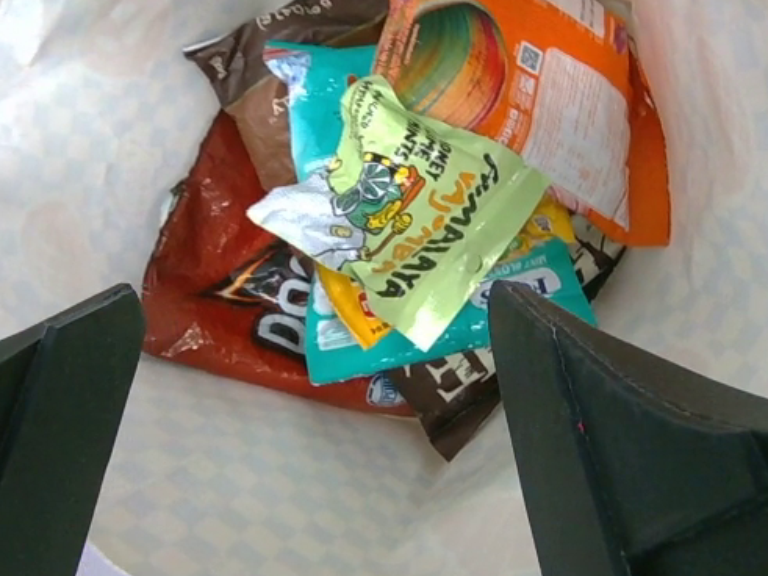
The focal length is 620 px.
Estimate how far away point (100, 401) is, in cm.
12.3
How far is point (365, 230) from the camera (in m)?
0.23
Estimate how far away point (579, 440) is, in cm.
9.5
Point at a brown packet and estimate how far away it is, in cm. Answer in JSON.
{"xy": [343, 16], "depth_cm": 31.9}
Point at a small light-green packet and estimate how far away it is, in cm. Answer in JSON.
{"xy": [419, 202], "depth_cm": 23.4}
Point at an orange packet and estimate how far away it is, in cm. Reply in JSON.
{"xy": [496, 47], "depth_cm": 25.3}
